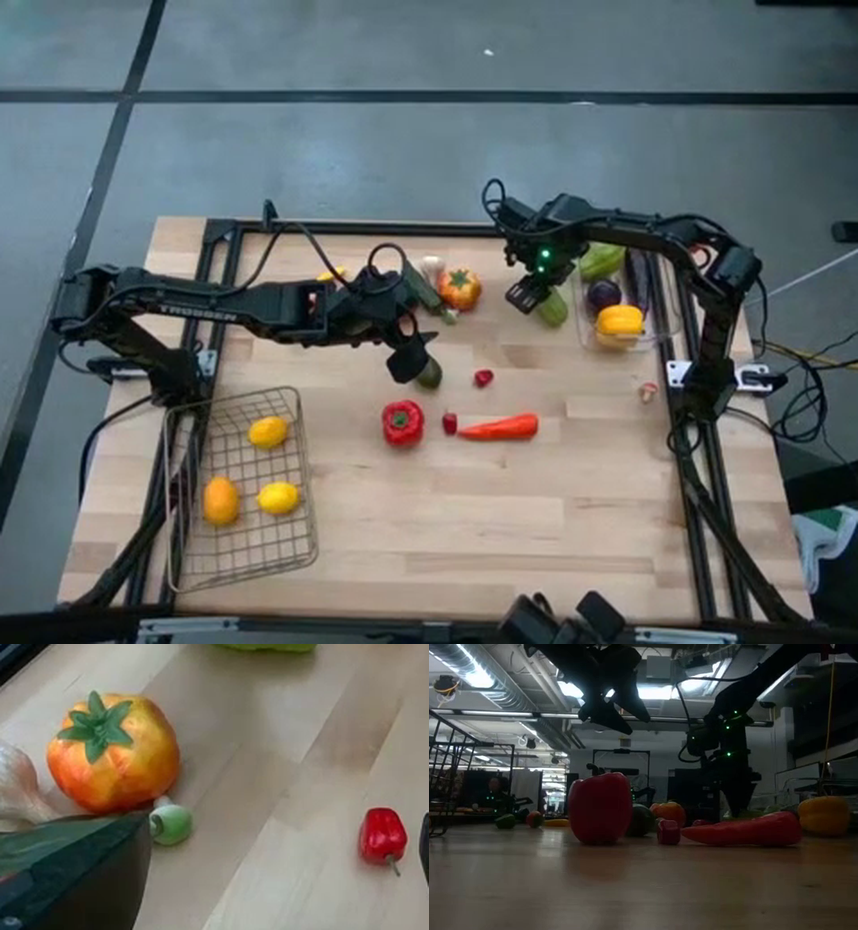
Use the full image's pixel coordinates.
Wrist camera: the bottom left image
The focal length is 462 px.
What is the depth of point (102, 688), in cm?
37.3
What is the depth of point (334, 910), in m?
0.284
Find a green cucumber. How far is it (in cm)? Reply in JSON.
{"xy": [3, 846], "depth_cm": 26.6}
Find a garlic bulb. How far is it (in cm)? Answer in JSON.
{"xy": [0, 782], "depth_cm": 28.0}
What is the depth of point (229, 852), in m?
0.302
